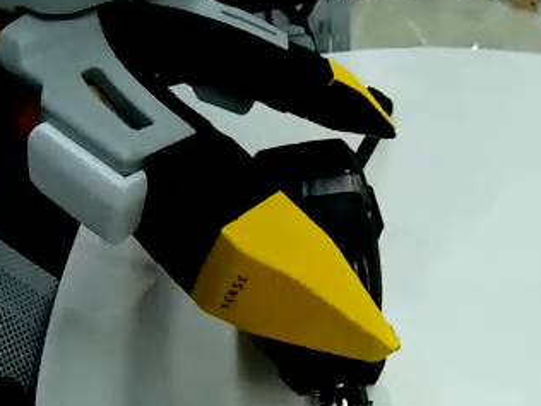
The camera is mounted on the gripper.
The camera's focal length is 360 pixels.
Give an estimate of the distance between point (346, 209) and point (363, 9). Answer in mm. 3143 millimetres
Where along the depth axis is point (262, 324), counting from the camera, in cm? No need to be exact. 8 centimetres
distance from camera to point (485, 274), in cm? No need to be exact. 17 centimetres
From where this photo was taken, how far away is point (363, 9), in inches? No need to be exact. 106 inches
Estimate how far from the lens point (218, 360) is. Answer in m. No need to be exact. 0.18 metres
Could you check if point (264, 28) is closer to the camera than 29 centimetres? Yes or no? Yes
